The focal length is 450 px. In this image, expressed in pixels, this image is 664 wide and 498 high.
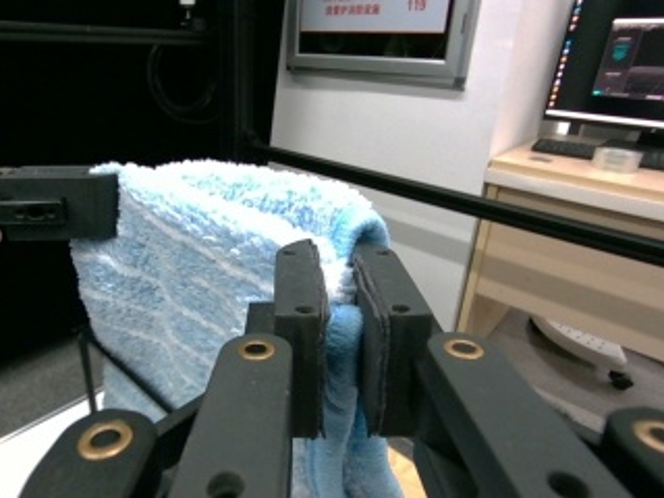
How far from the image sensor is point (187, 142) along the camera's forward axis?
4.814 feet

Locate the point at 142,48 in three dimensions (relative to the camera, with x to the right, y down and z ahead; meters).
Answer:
(-0.540, -0.570, 1.233)

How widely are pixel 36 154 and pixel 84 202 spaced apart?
1.196 metres

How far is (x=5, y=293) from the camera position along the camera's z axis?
49.92 inches

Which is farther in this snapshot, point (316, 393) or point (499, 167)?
point (499, 167)

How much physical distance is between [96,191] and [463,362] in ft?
0.475

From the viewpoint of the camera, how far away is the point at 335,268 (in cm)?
10.9

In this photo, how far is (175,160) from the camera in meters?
1.456

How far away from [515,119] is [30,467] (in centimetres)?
136.7

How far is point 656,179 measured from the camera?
3.840ft

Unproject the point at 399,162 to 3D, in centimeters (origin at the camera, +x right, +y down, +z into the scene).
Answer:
(20.3, -26.4, 140.7)

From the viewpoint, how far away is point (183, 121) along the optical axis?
137.7 cm

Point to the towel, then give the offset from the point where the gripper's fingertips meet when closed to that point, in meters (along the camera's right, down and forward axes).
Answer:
(196,270), offset (-0.047, 0.001, 0.044)

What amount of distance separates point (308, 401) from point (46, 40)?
118.8 centimetres

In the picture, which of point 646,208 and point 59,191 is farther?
point 646,208

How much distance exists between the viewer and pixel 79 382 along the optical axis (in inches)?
53.81

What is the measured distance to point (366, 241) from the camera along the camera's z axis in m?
0.121

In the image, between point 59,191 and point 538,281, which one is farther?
point 538,281
